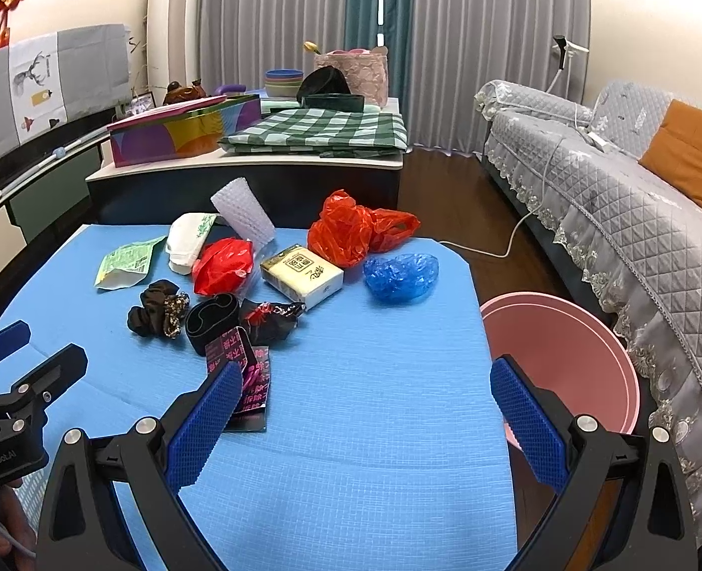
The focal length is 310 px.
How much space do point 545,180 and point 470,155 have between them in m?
1.323

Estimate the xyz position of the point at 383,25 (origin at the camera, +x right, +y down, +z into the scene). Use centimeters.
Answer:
(19.7, -174.3, 150.5)

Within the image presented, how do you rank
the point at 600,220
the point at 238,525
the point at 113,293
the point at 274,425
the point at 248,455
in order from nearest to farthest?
the point at 238,525 < the point at 248,455 < the point at 274,425 < the point at 113,293 < the point at 600,220

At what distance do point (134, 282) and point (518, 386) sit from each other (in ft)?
1.340

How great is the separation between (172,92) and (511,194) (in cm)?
127.0

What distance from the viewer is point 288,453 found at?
18.9cm

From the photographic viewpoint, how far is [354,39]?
155.9cm

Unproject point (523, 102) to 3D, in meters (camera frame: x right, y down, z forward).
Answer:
(0.925, -0.987, 1.247)

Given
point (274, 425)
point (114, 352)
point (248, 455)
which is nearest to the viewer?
point (248, 455)

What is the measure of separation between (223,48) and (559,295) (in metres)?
2.546

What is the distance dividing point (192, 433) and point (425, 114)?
226.0 cm

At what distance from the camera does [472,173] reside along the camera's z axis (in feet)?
5.407

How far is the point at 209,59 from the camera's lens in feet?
5.506

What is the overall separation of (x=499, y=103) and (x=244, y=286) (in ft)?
5.344

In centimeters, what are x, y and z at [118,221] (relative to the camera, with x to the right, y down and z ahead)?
(-44.5, -11.7, 45.3)

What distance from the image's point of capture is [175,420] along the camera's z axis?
68 mm

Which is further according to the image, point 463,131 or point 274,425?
point 463,131

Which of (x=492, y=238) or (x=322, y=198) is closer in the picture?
(x=322, y=198)

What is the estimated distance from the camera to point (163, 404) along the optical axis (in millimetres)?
208

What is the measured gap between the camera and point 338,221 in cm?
29.8

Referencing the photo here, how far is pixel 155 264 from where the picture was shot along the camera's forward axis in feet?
1.167

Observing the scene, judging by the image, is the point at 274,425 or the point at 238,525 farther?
the point at 274,425

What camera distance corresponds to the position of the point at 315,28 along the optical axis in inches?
60.50
